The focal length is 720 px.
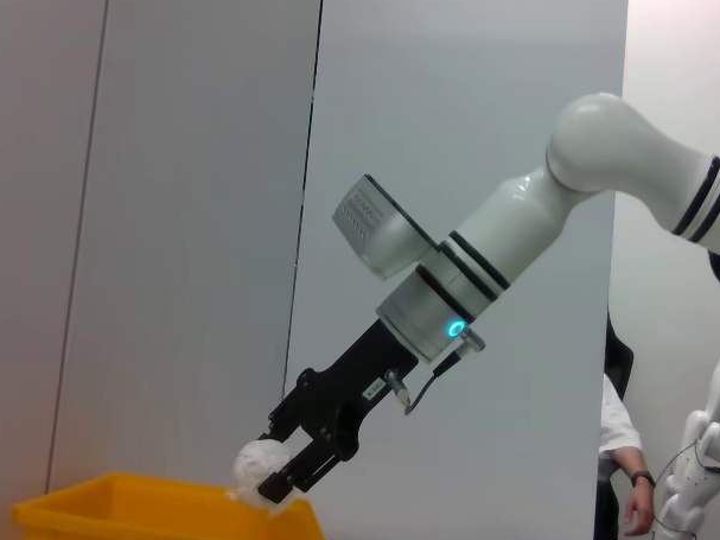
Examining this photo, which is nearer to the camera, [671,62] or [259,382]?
[259,382]

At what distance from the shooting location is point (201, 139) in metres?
0.750

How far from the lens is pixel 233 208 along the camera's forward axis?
2.677ft

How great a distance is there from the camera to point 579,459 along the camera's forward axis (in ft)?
2.796

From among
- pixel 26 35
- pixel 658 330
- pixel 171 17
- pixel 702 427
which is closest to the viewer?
pixel 26 35

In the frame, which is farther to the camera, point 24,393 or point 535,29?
point 535,29

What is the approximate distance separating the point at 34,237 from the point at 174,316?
19.7cm

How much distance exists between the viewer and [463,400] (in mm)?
894

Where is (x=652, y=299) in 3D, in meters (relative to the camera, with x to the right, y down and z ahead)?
(0.978, 0.099, 2.442)

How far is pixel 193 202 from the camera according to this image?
745mm

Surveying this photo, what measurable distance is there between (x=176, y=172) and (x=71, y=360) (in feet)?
0.701

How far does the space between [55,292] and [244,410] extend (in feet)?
1.141

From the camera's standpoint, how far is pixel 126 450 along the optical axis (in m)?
0.672

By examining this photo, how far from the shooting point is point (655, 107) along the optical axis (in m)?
2.682

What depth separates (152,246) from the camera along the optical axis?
2.252 feet

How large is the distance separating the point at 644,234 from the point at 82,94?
222.1 cm

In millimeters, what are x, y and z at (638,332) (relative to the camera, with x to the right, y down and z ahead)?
(935, 211, 2452)

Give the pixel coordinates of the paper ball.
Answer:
(259, 467)
